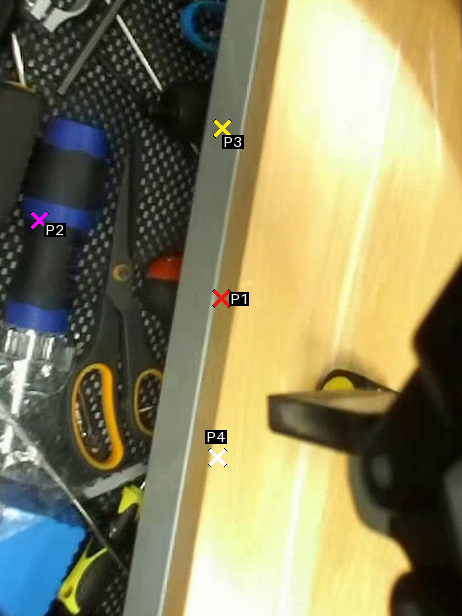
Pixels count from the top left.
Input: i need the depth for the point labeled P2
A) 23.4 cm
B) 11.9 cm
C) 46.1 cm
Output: C
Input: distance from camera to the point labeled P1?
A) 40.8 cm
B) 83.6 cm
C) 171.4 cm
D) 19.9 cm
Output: A
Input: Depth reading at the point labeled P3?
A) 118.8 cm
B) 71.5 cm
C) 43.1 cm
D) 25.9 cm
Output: C
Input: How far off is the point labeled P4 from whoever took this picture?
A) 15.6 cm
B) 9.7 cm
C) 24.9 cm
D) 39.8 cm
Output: D
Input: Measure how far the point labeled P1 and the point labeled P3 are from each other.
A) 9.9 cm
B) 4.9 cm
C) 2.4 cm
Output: A
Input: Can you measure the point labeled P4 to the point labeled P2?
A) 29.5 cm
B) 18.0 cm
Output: B
